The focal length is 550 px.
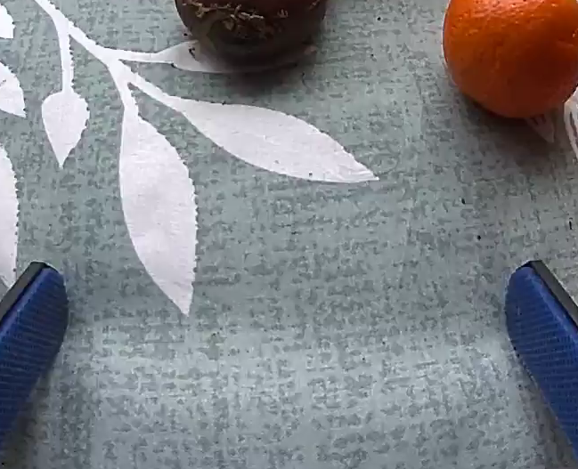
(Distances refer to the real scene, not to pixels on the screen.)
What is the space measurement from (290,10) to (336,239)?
0.057 m

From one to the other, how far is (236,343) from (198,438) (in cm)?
2.1

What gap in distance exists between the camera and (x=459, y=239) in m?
0.121

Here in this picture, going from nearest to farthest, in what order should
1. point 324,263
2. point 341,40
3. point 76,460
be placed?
point 76,460 < point 324,263 < point 341,40

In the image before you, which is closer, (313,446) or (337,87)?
(313,446)

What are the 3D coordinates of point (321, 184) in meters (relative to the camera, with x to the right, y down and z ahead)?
(0.008, -0.012, 0.127)

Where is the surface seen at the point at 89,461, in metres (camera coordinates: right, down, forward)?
(-0.039, 0.047, 0.099)

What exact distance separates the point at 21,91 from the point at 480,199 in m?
0.125

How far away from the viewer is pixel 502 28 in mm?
111

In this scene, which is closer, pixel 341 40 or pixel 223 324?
pixel 223 324

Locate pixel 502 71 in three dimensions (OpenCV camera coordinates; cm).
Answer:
(5.0, -3.6, 11.6)

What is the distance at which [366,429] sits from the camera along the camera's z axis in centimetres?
10.4

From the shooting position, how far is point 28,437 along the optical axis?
100mm

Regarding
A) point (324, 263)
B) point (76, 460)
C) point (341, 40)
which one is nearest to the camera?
point (76, 460)

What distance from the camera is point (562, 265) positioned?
0.118 meters

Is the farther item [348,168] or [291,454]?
[348,168]

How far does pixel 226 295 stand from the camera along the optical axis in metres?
0.116

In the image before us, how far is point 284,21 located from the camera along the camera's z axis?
5.04 inches

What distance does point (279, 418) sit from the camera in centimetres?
10.4

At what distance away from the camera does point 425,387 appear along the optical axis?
0.351ft

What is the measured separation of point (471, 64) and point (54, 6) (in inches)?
4.94

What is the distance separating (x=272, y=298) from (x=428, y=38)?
0.086 meters
